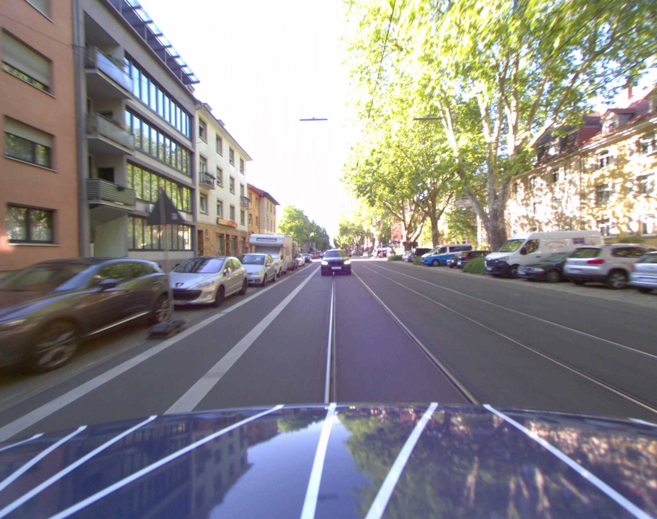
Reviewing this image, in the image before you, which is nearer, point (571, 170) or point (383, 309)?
point (383, 309)

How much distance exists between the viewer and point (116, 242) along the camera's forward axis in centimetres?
1525

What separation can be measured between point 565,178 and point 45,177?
3767 centimetres

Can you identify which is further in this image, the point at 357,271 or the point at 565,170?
the point at 565,170

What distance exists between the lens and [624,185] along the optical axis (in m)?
22.7

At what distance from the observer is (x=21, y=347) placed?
3.87 metres

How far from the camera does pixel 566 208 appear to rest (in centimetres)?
2831

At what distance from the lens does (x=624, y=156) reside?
22.6m

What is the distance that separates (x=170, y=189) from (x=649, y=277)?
2399 centimetres

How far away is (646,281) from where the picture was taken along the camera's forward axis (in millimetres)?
9217

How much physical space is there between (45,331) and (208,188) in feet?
76.6

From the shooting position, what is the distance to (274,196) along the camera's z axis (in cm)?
4574

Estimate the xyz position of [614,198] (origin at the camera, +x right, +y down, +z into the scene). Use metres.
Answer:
(23.00, -4.93, 23.57)

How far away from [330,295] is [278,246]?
30.2 ft

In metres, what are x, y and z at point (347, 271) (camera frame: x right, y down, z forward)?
(1.30, 0.81, 20.09)

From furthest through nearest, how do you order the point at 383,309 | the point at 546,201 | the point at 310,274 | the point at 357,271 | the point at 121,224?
the point at 546,201, the point at 357,271, the point at 310,274, the point at 121,224, the point at 383,309

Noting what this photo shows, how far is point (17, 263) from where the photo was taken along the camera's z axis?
10331 mm

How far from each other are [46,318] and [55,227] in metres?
10.3

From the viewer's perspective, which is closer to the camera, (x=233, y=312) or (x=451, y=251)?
(x=233, y=312)

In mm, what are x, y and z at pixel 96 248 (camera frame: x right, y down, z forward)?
(-11679, -538, 15280)

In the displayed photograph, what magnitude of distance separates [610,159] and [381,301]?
88.6ft

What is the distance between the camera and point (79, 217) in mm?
12630

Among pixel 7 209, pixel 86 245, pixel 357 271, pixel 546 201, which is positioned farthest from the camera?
pixel 546 201
